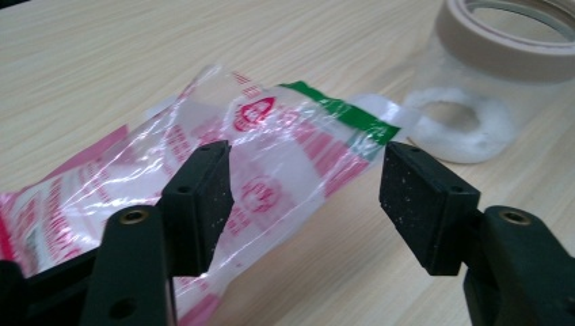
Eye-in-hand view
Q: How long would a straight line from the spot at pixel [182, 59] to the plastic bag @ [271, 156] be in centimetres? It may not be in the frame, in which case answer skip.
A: 18.2 cm
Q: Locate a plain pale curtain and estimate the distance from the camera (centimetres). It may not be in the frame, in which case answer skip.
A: skip
